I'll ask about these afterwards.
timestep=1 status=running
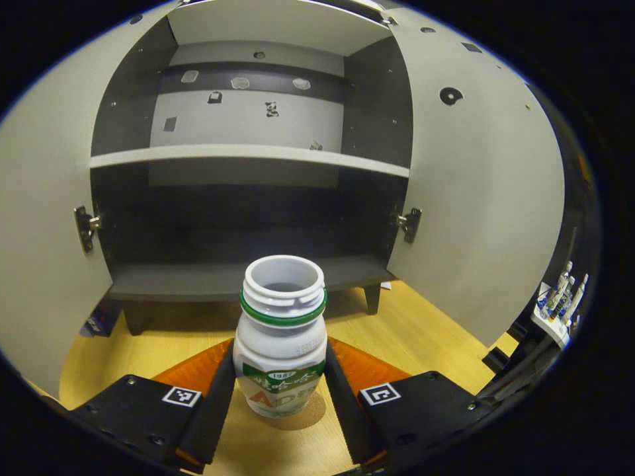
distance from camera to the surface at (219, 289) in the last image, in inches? 9.5 inches
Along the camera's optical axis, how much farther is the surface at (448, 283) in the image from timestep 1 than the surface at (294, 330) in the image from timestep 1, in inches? 6.3 inches
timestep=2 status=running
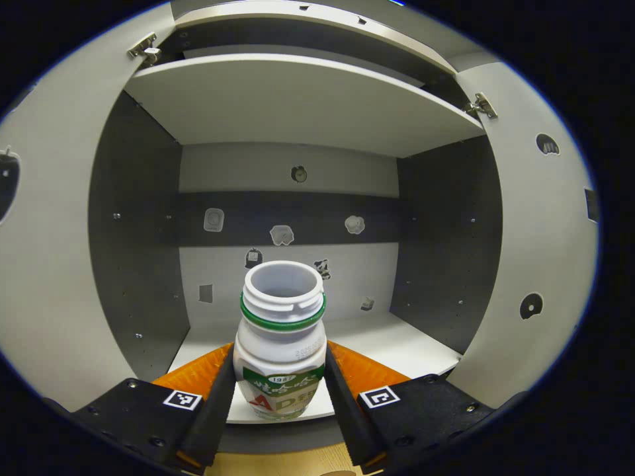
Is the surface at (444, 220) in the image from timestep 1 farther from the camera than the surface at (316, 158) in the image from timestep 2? no
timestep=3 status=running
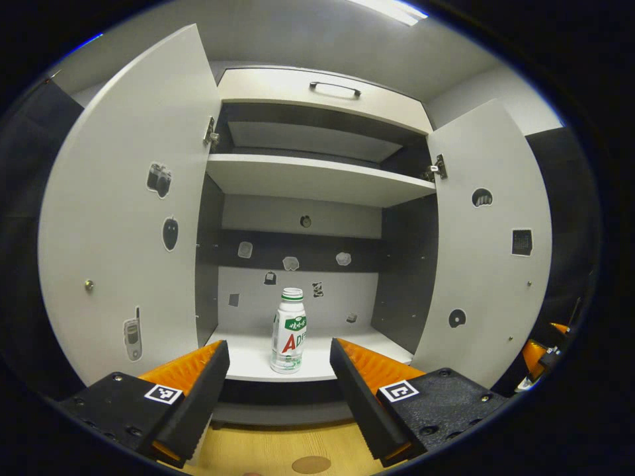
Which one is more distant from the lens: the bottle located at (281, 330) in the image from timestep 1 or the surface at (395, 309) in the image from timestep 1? the surface at (395, 309) in the image from timestep 1
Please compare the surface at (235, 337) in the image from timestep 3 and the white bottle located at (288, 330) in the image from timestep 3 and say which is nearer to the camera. the white bottle located at (288, 330) in the image from timestep 3
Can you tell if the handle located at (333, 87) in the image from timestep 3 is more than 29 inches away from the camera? no
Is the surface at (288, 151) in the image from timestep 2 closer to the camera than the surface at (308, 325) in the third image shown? yes
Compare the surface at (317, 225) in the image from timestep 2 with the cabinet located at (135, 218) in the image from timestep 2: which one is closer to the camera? the cabinet located at (135, 218) in the image from timestep 2
